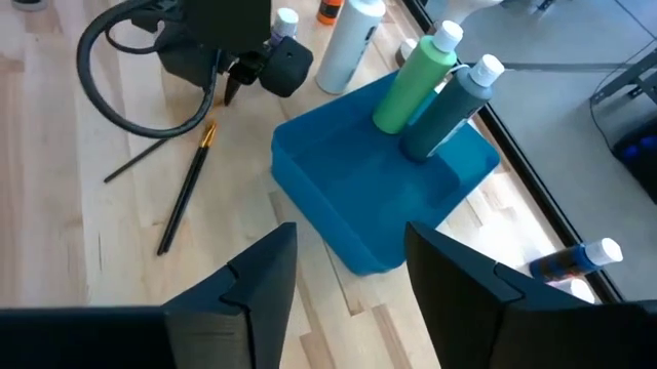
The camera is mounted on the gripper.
I'm trying to tell which is farther from the camera, pixel (525, 88) or pixel (90, 131). -> I'd go with pixel (525, 88).
Who is nearer to the camera, pixel (477, 77) or pixel (395, 119)? -> Looks like pixel (477, 77).
How far is pixel (395, 119) away from pixel (79, 243)? -> I'd say 385 millimetres.
